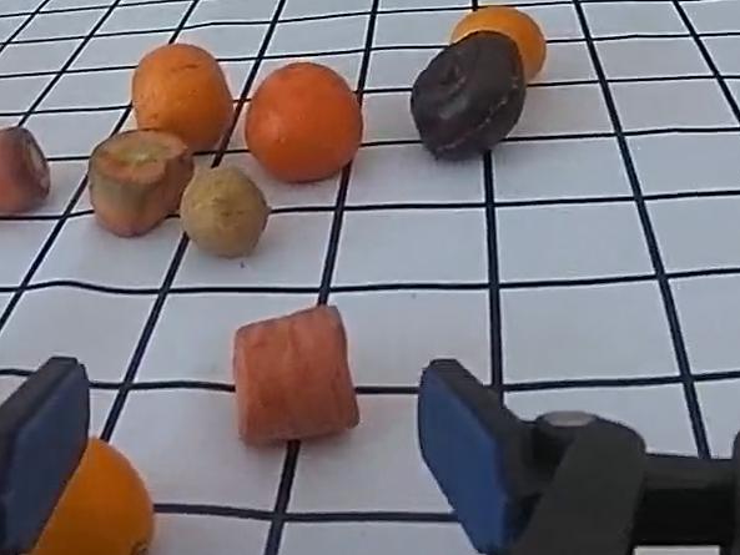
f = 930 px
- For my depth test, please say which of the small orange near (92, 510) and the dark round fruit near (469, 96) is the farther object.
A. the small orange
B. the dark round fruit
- B.
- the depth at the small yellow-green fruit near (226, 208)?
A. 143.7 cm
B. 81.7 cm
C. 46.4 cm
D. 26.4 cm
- D.
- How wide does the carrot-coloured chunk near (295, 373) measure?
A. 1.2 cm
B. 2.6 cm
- B.
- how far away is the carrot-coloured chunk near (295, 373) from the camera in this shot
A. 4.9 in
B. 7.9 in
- B.
